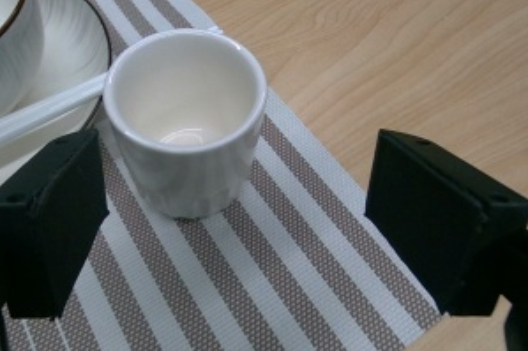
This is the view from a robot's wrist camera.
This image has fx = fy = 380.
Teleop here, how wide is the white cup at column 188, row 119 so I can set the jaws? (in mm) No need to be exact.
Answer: 58
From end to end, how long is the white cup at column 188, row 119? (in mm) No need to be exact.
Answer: 86
